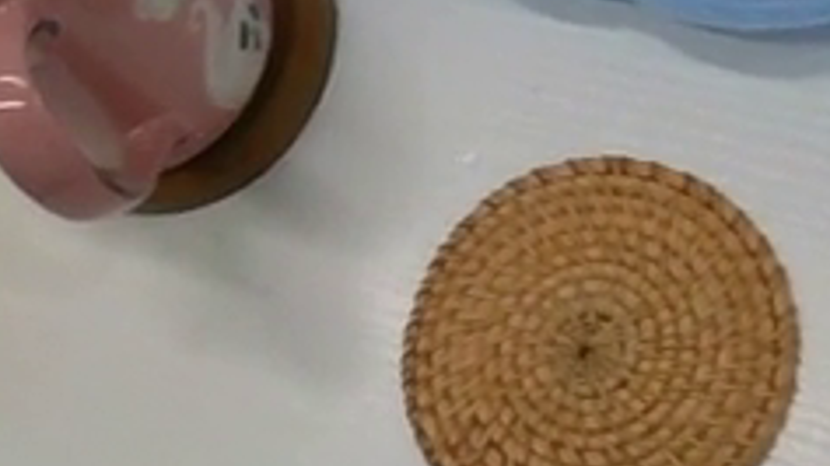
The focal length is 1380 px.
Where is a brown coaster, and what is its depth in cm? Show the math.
Pixel: (600, 352)
Edges: (423, 292), (785, 413)
Apparent span = sqrt((785 - 423)^2 + (413 - 292)^2) = 382 px
True span: about 10.5 cm
Depth = focal length * true span / apparent span = 1380 * 10.5 / 382 = 37.9 cm
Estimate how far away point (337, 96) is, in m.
0.41
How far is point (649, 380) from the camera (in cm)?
36.6
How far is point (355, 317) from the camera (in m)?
0.40
